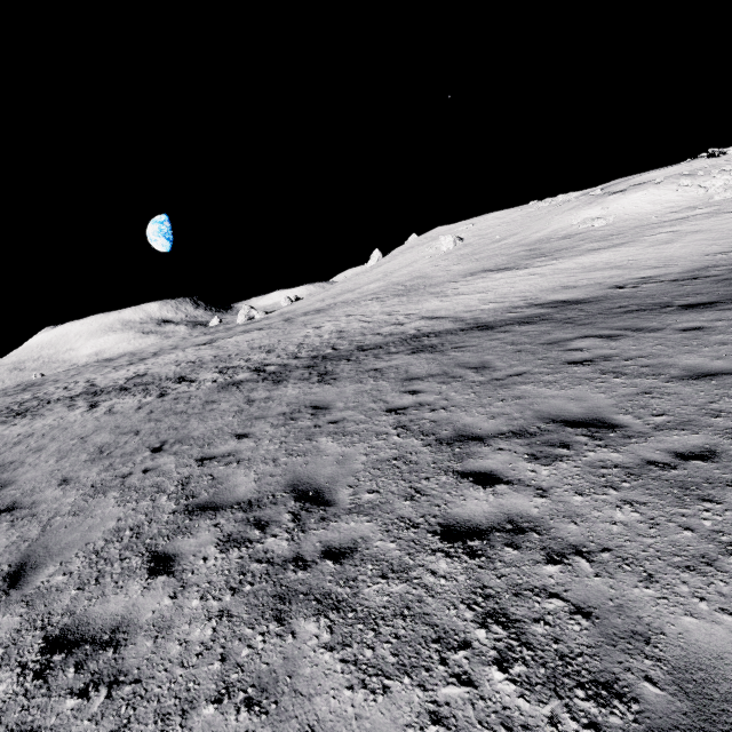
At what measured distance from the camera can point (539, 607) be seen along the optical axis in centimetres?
282

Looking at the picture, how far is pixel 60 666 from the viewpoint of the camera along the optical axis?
3.37 meters

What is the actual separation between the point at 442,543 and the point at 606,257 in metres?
25.6

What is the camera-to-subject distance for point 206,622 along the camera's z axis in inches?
136

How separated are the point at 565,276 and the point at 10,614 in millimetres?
24666

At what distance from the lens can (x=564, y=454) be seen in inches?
186

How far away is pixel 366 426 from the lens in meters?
7.29

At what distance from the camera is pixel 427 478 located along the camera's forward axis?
4938mm

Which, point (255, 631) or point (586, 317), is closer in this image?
point (255, 631)

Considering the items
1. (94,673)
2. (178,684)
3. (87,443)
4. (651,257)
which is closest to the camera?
(178,684)

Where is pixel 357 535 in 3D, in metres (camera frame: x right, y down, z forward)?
(-0.10, 1.92, 4.14)

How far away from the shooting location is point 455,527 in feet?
12.8

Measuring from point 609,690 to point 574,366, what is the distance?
6566 mm

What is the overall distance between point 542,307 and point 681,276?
5.33m

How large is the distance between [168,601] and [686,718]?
4291 millimetres

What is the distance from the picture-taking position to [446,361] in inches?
418

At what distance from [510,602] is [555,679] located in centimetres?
60

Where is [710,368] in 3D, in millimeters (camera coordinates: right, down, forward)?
(5756, 48, 6109)

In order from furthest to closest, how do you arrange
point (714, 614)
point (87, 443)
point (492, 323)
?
point (492, 323) → point (87, 443) → point (714, 614)

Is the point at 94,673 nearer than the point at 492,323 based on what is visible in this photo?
Yes

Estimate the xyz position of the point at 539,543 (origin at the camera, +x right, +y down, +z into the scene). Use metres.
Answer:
(1.62, 1.66, 3.42)

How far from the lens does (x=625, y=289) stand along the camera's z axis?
14.9 metres

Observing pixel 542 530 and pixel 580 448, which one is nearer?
pixel 542 530
